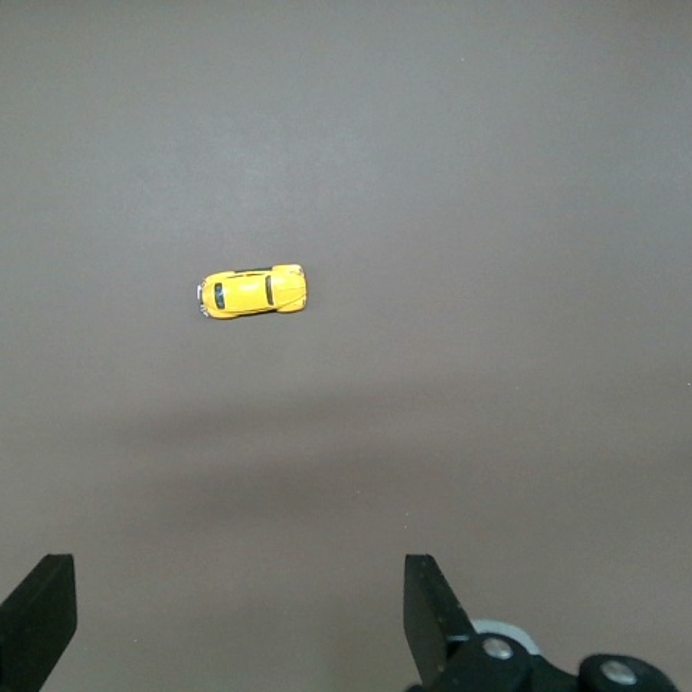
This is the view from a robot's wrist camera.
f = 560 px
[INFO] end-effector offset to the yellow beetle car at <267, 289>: right 0 cm; up 9 cm; forward 40 cm
